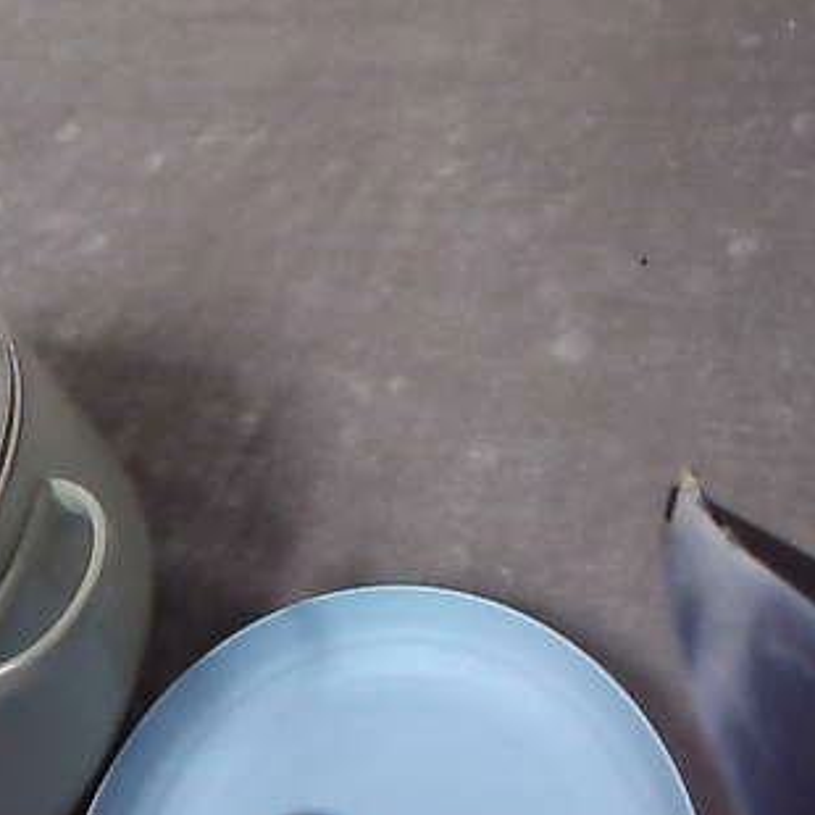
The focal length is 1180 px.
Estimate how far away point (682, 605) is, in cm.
12.6
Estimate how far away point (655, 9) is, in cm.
64.5
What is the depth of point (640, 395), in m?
0.478
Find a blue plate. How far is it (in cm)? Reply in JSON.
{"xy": [414, 719], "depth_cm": 41.0}
